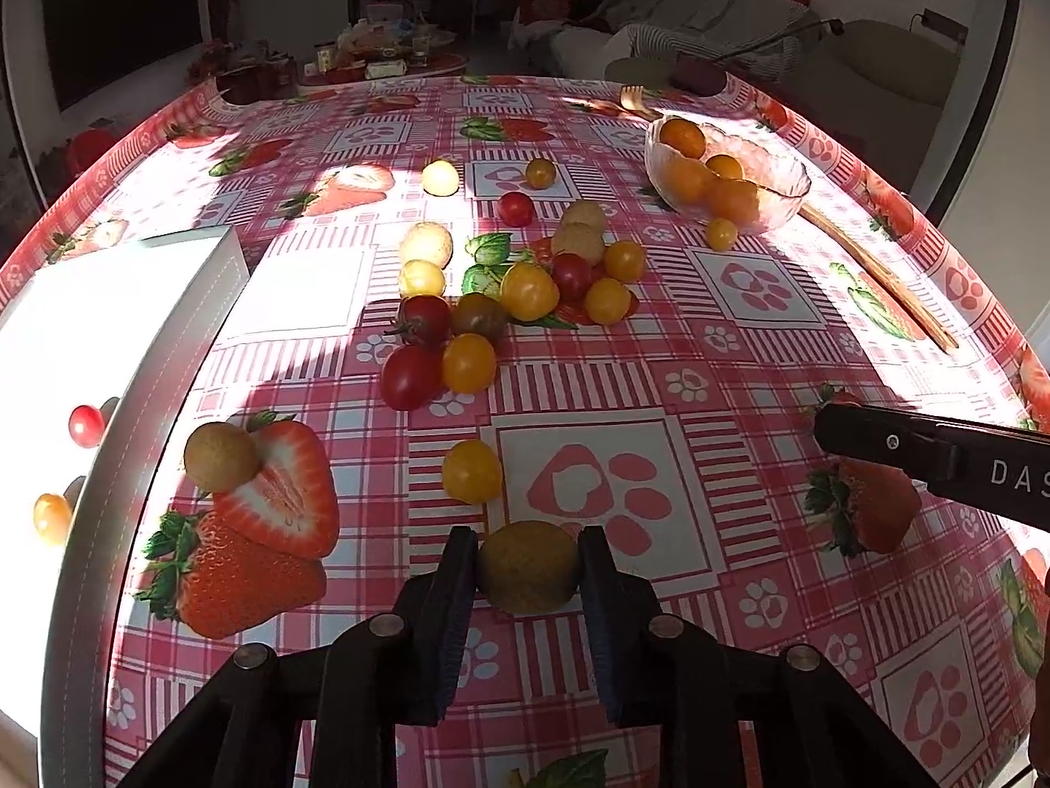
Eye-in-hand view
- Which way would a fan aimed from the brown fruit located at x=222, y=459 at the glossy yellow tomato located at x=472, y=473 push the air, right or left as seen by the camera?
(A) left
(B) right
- (B) right
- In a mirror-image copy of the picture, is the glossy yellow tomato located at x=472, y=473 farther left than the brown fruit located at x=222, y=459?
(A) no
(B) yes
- (B) yes
